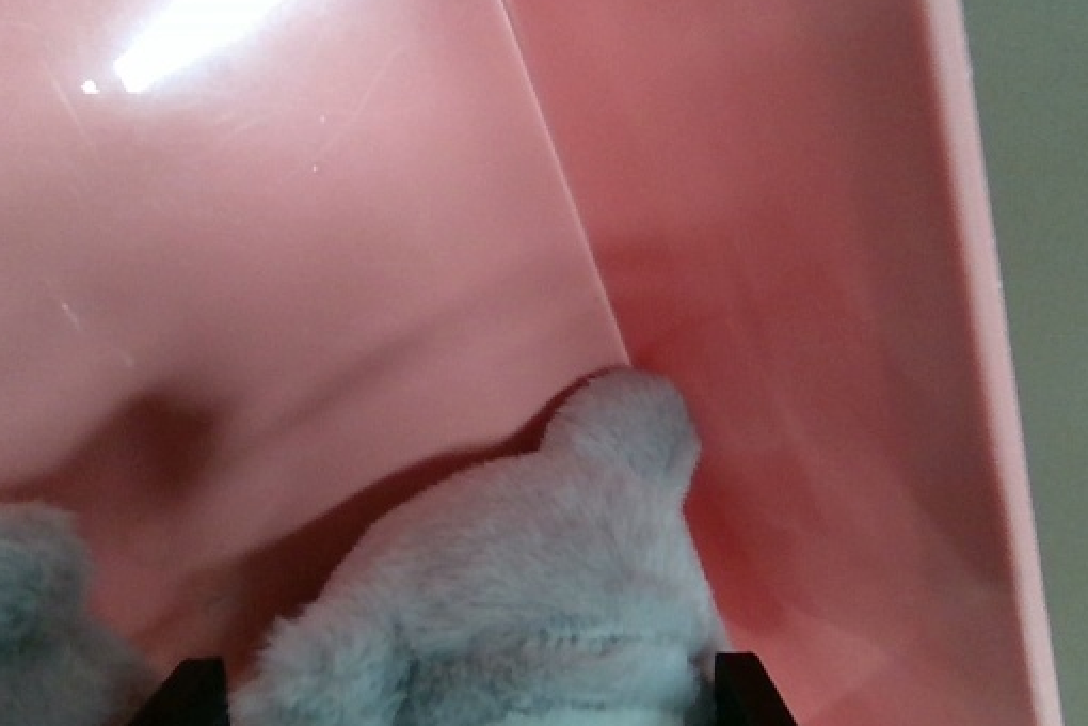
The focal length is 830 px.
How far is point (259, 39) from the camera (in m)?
0.147
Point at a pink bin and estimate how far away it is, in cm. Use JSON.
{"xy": [205, 274], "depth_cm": 15.5}
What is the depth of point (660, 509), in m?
0.154
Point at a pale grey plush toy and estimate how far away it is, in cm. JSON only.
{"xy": [489, 690], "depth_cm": 13.0}
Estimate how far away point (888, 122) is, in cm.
8.8
